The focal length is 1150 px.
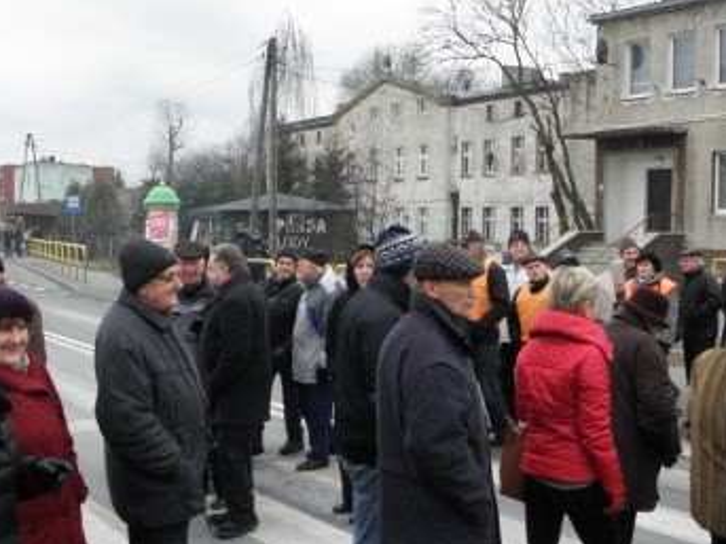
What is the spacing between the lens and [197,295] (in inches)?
344

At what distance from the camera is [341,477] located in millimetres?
8557

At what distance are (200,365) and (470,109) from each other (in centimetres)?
4540

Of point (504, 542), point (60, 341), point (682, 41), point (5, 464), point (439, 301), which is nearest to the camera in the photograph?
point (5, 464)

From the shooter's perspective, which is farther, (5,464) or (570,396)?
(570,396)

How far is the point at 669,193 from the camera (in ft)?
109

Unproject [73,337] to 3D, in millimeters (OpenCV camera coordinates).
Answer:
(-5353, 1214, 21234)

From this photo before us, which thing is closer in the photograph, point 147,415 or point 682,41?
point 147,415

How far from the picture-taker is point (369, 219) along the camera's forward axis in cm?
4818

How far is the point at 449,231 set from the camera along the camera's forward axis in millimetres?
53664

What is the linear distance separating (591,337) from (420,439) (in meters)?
1.15

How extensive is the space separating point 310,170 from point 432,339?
49086 millimetres

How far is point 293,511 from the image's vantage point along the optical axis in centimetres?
845

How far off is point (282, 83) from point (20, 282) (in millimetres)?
12560

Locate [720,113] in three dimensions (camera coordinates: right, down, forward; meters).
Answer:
(9.62, -4.26, 31.12)

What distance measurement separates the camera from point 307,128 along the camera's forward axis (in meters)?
65.3

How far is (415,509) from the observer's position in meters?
4.33

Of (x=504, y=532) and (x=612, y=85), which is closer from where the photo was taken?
(x=504, y=532)

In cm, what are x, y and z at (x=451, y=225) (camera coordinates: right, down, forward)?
(411, -214, 5330)

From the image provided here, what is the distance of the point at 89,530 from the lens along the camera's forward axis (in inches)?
319

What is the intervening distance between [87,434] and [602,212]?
1014 inches

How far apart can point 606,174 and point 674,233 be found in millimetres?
4171

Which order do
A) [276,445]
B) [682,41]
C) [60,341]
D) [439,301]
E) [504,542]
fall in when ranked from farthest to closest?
[682,41] → [60,341] → [276,445] → [504,542] → [439,301]
